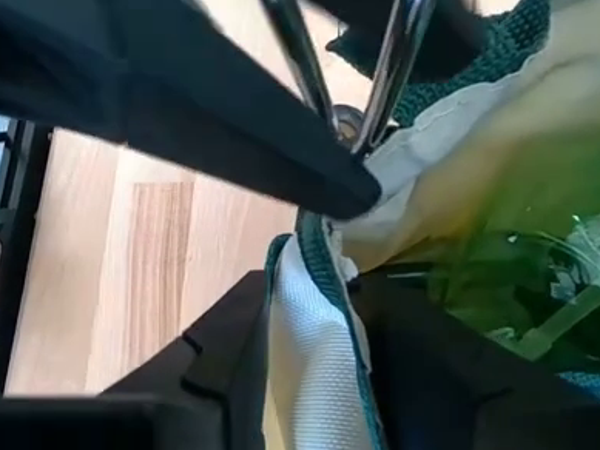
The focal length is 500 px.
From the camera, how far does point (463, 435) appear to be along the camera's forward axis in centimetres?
6.5

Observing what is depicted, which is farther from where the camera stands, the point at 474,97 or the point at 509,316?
the point at 509,316

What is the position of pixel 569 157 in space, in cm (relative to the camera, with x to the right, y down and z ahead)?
(8.5, -2.1, 16.1)

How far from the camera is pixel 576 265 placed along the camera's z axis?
174mm

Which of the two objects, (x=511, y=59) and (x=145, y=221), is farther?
(x=145, y=221)

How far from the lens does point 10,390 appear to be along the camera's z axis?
0.25 meters

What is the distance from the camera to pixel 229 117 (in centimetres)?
6.3

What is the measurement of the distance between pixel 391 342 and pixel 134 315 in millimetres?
185

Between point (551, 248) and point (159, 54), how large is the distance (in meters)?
0.16

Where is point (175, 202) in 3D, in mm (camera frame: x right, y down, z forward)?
(-64, -12, 254)

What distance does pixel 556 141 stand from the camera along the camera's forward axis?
0.15m

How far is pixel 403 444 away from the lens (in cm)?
8.5

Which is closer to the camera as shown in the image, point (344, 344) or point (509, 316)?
point (344, 344)

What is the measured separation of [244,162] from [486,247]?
5.09 inches

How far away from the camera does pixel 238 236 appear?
242mm

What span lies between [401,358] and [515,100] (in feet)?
0.28

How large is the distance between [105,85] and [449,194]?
0.395 ft

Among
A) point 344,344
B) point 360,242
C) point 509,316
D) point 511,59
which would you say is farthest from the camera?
point 509,316

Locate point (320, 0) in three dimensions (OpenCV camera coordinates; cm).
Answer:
(0.4, -4.2, 9.3)

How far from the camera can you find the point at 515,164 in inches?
6.27

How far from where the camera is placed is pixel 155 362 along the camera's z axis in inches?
2.61

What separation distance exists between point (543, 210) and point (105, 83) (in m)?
0.15

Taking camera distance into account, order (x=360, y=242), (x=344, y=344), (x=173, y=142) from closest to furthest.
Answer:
(x=173, y=142), (x=344, y=344), (x=360, y=242)
